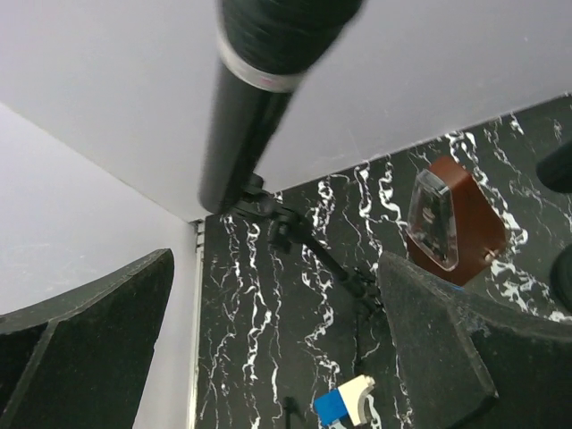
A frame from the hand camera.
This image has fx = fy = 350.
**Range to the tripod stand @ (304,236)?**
The tripod stand @ (304,236) sits about 11.2 in away.

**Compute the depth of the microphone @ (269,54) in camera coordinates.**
4.3 in or so.

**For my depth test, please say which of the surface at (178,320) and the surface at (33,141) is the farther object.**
The surface at (178,320) is further away.

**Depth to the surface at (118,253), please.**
Somewhere near 23.1 in.

